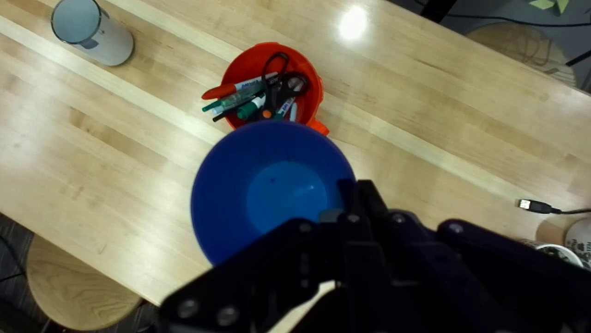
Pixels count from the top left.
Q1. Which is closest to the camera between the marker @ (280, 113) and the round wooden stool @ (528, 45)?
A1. The marker

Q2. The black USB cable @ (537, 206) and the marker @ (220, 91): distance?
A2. Roughly 484mm

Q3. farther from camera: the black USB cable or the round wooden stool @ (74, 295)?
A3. The round wooden stool

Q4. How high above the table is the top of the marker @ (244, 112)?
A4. Roughly 83mm

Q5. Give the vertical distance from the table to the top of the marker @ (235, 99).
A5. Roughly 101mm

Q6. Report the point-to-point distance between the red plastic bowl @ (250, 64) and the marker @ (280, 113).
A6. Roughly 92mm

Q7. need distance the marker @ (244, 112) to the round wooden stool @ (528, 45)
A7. Roughly 794mm

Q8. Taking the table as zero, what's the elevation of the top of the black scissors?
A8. Roughly 88mm

